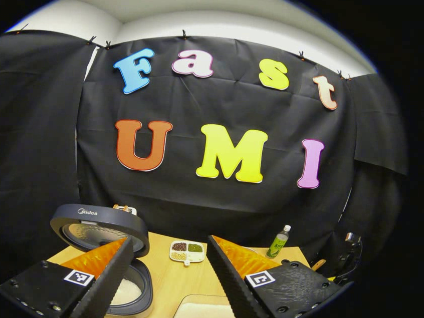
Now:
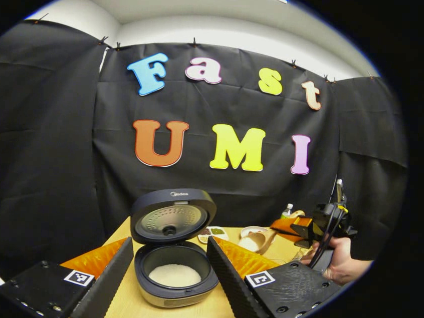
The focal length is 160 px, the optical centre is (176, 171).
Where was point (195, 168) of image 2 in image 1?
[179, 175]
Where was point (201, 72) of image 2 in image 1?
[190, 65]
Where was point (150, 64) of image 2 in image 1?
[136, 60]
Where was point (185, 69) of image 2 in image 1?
[172, 64]
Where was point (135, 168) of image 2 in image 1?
[116, 171]
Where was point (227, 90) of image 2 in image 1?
[220, 85]
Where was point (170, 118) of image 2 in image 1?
[153, 118]
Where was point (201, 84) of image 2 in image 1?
[189, 79]
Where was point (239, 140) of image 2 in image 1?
[234, 144]
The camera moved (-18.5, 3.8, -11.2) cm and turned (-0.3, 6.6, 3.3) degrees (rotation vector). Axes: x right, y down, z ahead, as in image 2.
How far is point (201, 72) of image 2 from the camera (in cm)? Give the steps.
In image 1: (190, 65)
Lens distortion: too large to triangulate
Depth ≈ 78.1 cm
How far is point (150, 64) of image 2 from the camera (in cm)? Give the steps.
In image 1: (136, 60)
Lens distortion: too large to triangulate
Depth ≈ 77.8 cm
